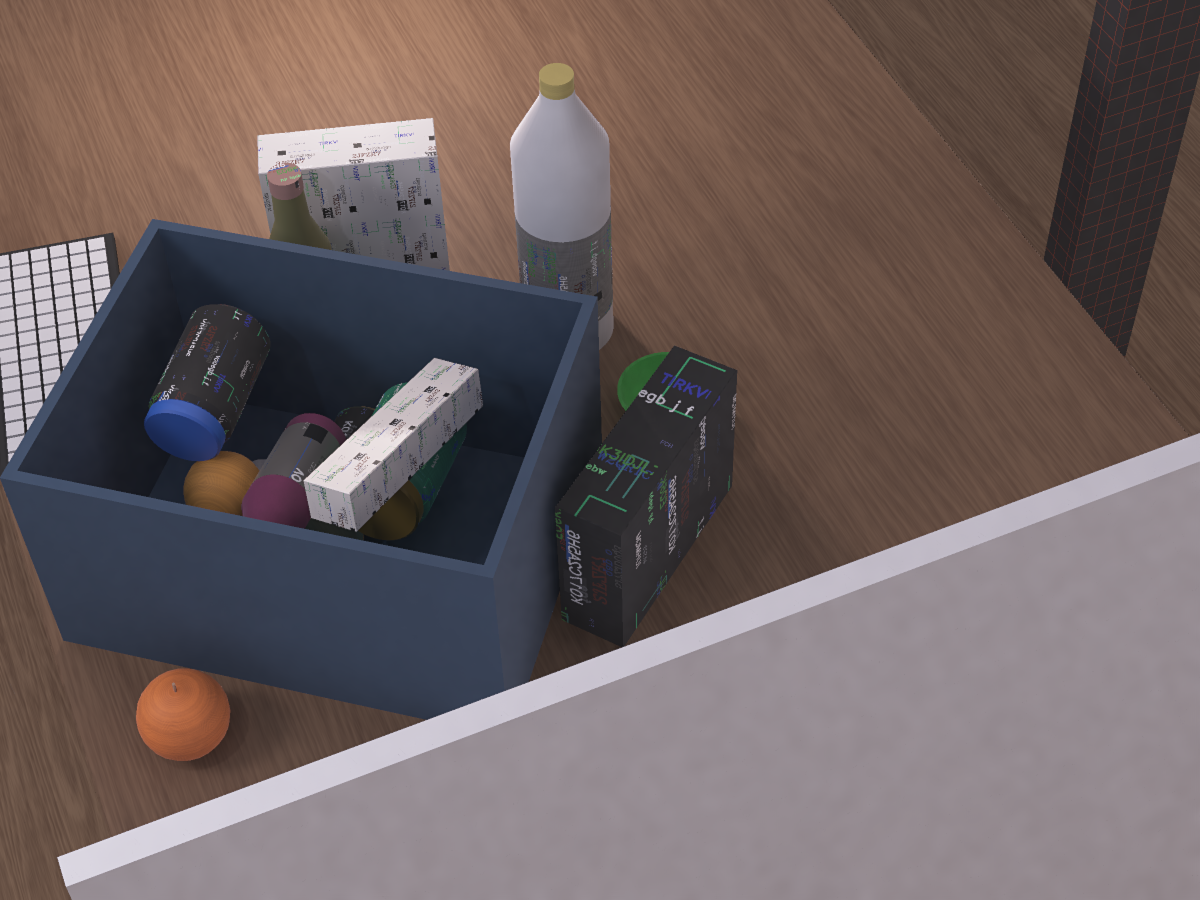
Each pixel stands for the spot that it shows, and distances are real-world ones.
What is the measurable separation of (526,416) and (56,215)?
0.603 meters

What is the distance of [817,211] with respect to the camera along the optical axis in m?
2.056

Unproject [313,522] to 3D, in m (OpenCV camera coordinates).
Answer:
(-0.249, 0.063, 1.751)

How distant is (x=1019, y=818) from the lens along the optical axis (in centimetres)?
158.2

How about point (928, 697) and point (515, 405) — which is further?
point (515, 405)

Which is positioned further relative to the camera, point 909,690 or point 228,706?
point 228,706

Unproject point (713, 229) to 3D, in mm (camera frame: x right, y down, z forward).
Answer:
(115, -224, 2042)

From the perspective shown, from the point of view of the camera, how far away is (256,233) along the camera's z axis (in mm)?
2052

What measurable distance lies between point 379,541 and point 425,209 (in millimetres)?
316

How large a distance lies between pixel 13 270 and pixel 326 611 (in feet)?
2.079

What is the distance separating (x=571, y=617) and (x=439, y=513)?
6.74 inches

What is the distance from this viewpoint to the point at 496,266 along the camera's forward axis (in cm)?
201.4

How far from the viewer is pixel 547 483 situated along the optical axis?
5.308 ft

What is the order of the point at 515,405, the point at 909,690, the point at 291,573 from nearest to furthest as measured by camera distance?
the point at 909,690 < the point at 291,573 < the point at 515,405

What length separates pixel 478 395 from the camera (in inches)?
67.46

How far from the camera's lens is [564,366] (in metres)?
1.626

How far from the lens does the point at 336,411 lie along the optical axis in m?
1.870
